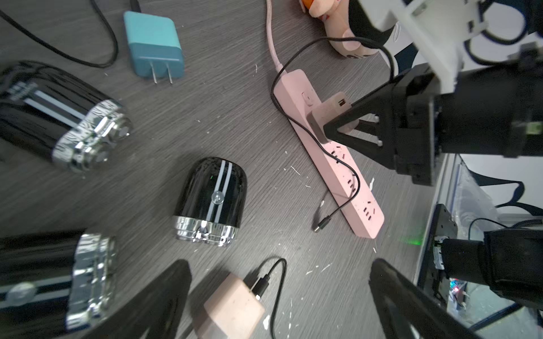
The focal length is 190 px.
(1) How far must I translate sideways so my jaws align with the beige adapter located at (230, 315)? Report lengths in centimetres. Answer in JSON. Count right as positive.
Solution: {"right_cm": -3.6}
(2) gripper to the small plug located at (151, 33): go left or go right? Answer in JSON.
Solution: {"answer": "left"}
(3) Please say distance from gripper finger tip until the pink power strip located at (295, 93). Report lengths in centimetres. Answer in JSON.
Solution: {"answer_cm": 20.0}
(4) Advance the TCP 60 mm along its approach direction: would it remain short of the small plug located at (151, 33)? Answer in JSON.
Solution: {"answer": true}
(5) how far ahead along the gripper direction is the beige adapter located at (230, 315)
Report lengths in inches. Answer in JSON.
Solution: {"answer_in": 0.8}
